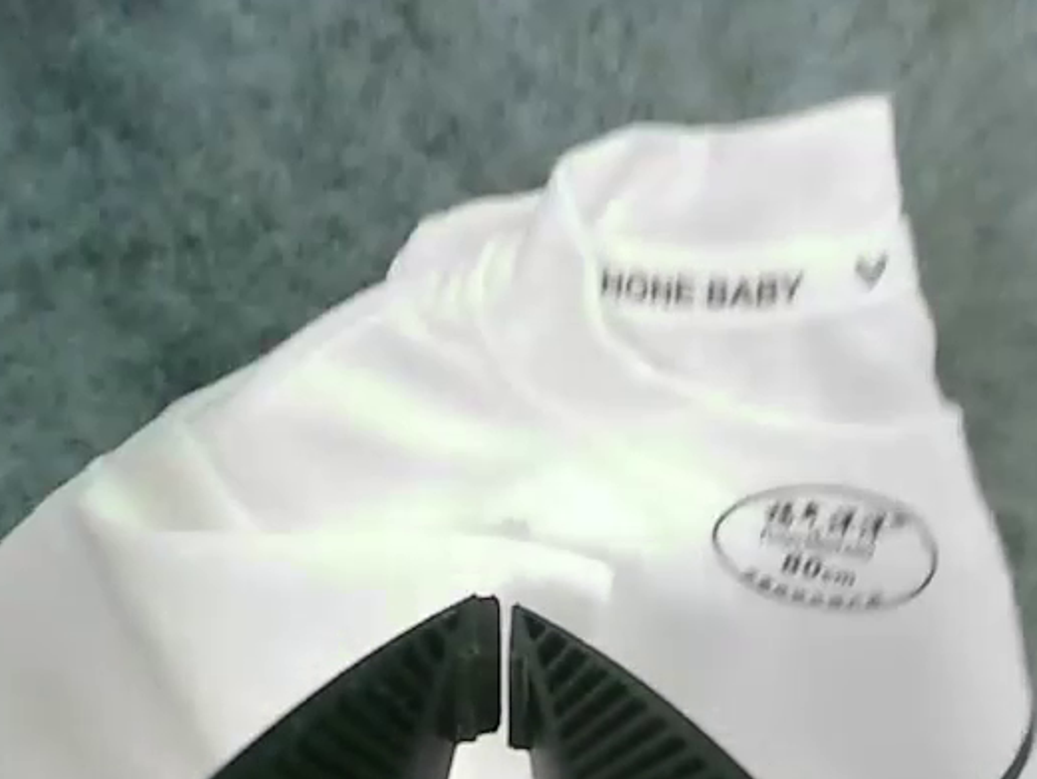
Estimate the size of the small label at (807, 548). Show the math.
Real size ≈ 3.5 cm
Endpoints: (715, 548), (936, 548)
Apparent size = 936 - 715 = 221 px
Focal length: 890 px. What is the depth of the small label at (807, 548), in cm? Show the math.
Distance from the camera = focal length × real size / apparent size = 890 × 3.5 / 221 = 14.1 cm
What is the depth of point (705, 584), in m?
0.148
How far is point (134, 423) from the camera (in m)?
0.146
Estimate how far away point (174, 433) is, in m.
0.142
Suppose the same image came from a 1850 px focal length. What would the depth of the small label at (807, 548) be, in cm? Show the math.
Distance from the camera = focal length × real size / apparent size = 1850 × 3.5 / 221 = 29.3 cm
